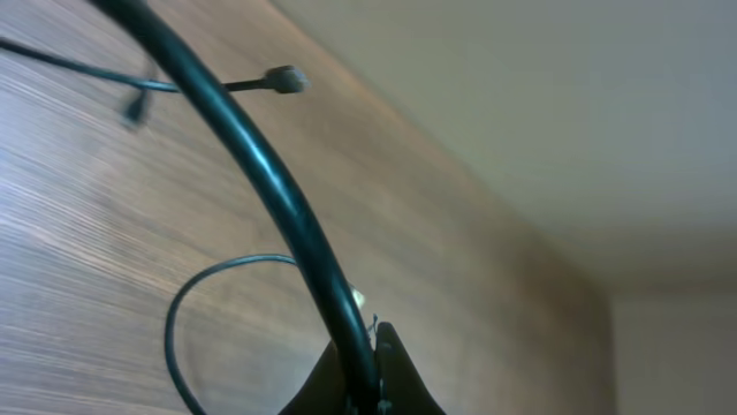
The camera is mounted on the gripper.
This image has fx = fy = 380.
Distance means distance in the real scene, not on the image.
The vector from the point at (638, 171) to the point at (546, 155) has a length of 14 centimetres.
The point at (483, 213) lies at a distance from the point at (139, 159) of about 55 centimetres.
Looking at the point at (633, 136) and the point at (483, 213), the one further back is the point at (483, 213).
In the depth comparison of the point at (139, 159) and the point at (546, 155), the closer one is the point at (139, 159).
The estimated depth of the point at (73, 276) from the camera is 30 centimetres.
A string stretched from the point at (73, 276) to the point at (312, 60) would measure 37 centimetres.
